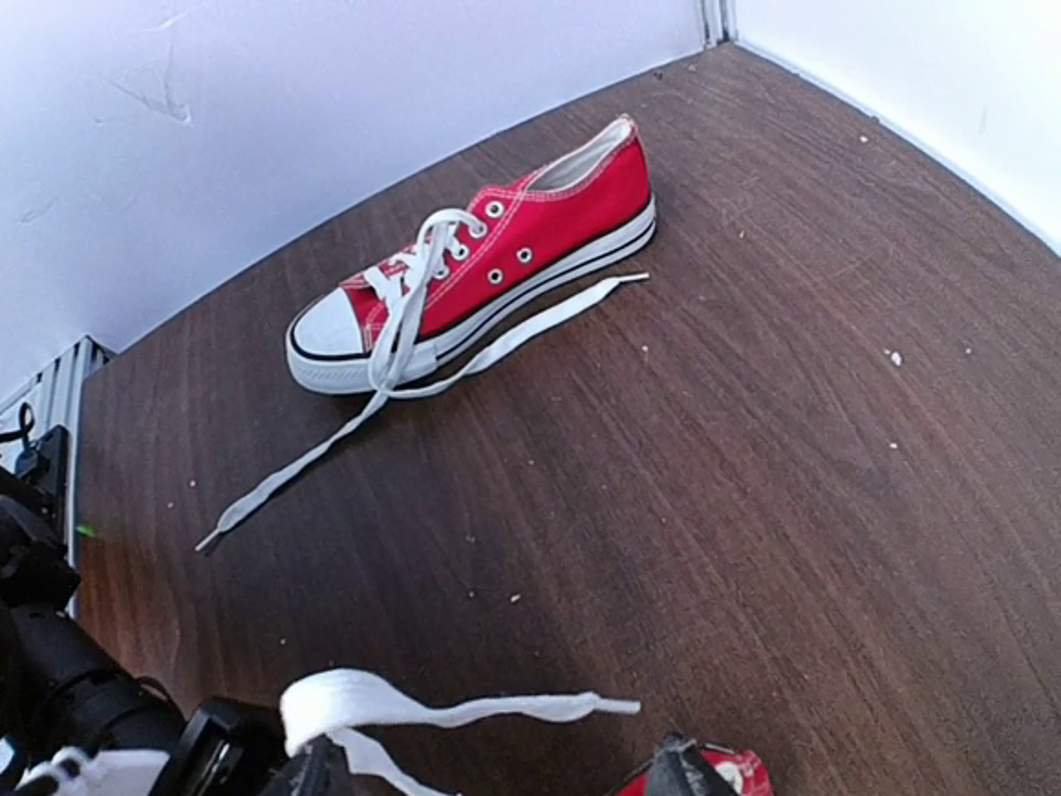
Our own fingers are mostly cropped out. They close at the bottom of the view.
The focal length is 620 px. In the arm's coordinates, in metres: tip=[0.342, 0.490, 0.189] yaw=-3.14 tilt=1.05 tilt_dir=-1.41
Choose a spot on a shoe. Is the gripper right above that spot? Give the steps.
Shoe: at (578, 215)
Spot straight below the gripper: (604, 793)
Offset right in the image ≈ 0.024 m, ignoring height (the point only appears left of the landing spot because of the viewpoint)
Offset up in the image ≈ 0.289 m
Image right, in the arm's axes = (cos(yaw), sin(yaw)) = (cos(-3.14), sin(-3.14)) = (-1.000, -0.002)
Image up, in the arm's axes = (-sin(yaw), cos(yaw)) = (0.002, -1.000)
Move = offset right * image right + offset up * image up = 0.024 * (-1.000, -0.002) + 0.289 * (0.002, -1.000) = (-0.023, -0.289) m
New position = tip + move = (0.342, 0.490) + (-0.023, -0.289) = (0.319, 0.201) m
Distance to move = sqrt((-0.023)^2 + (-0.289)^2) = 0.290 m
Lined up (within 0.02 m)? 0.290 >= 0.02, so no
